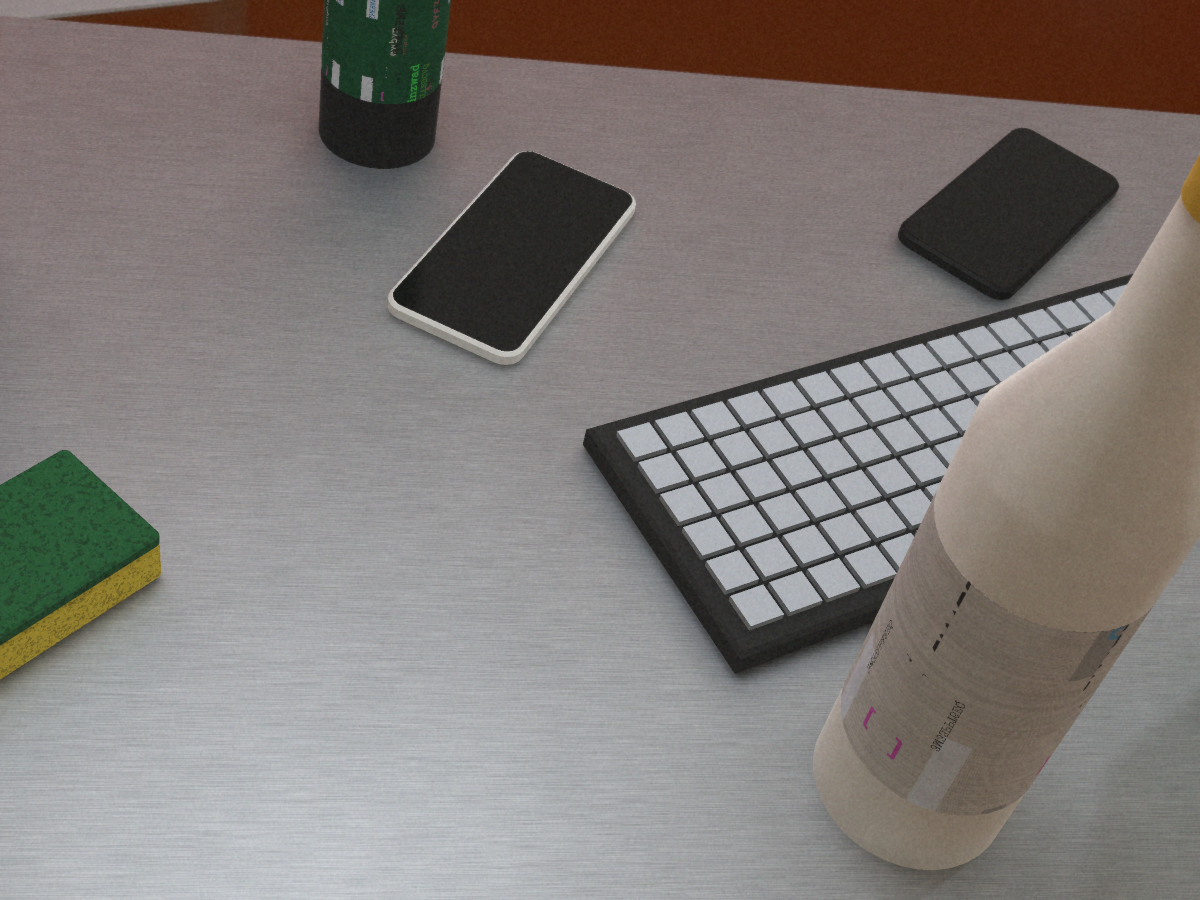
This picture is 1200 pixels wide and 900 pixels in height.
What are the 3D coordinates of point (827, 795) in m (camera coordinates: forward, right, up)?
(0.613, 0.085, -0.129)

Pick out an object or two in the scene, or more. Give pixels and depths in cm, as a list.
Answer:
- phone [1008, 213]: 87.5 cm

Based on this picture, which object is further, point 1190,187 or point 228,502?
point 228,502

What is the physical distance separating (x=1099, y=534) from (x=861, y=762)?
0.155m

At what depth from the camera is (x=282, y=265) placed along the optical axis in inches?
30.22

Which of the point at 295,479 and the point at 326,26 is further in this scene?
the point at 326,26

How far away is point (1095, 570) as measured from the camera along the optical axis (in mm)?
475

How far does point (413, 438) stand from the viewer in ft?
2.323

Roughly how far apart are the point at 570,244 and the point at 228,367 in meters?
0.181

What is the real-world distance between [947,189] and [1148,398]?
1.473 ft

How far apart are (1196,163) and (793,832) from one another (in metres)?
0.297

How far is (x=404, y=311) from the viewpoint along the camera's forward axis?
2.461ft

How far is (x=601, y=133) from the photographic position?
0.877 metres

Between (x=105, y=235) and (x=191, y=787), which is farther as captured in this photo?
(x=105, y=235)

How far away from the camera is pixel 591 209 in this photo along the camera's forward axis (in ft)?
2.690

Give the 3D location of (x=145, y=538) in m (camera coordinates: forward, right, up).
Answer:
(0.617, -0.171, -0.033)

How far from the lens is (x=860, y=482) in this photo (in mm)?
711

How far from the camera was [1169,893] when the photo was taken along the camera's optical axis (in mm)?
616
